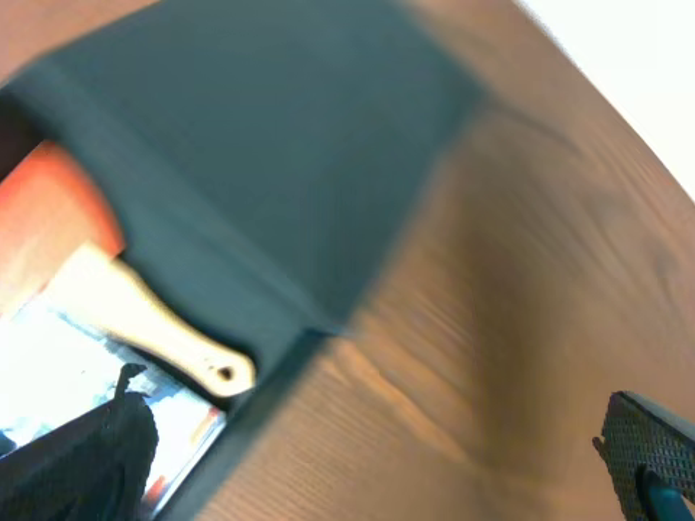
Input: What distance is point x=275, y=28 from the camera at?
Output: 33.5 cm.
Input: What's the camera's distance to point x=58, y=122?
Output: 29.3 cm.
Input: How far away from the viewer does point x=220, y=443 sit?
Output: 31.2 cm.
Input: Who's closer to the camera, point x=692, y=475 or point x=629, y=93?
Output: Point x=692, y=475.
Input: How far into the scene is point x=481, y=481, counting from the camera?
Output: 36.6 cm.
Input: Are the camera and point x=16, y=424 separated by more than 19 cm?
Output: Yes.
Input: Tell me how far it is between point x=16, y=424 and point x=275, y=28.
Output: 29.9 cm.
